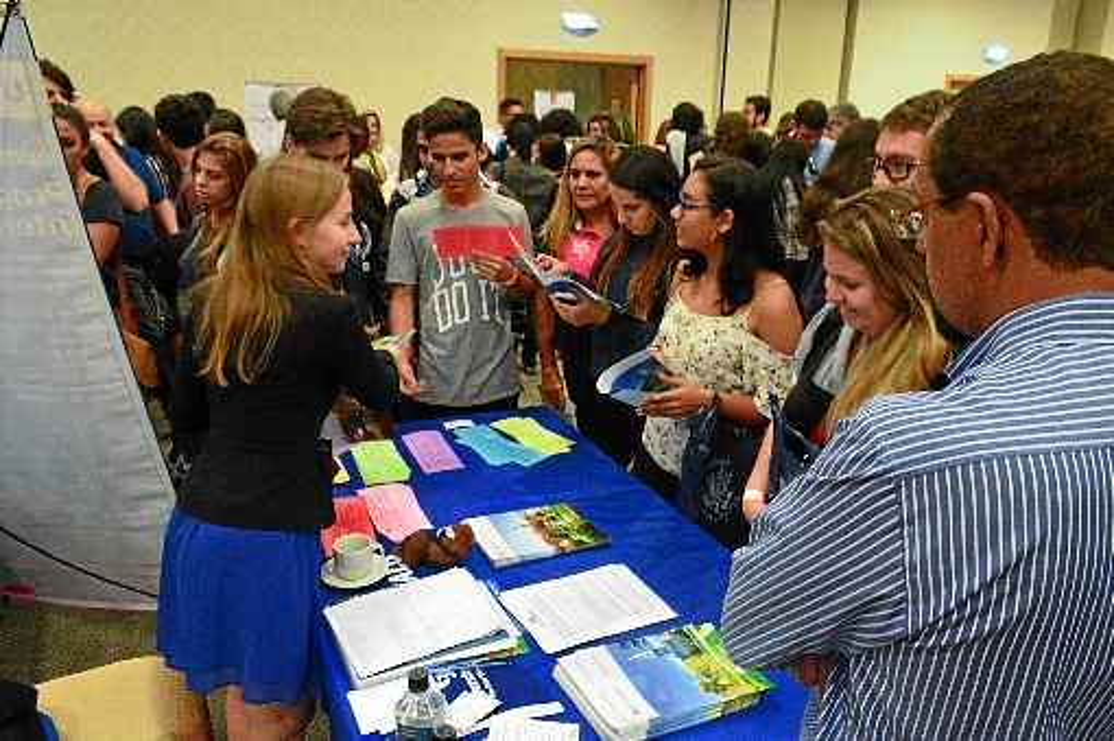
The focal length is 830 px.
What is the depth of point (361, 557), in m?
1.604
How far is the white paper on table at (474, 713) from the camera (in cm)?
125.1
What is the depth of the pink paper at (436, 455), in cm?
225.8
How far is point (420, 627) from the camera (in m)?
1.423
